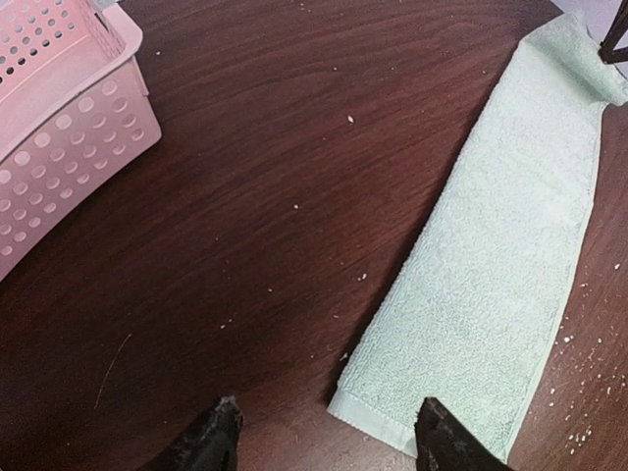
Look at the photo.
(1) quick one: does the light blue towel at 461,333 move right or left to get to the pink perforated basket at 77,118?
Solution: left
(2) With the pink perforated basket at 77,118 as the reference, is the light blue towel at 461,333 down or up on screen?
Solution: down
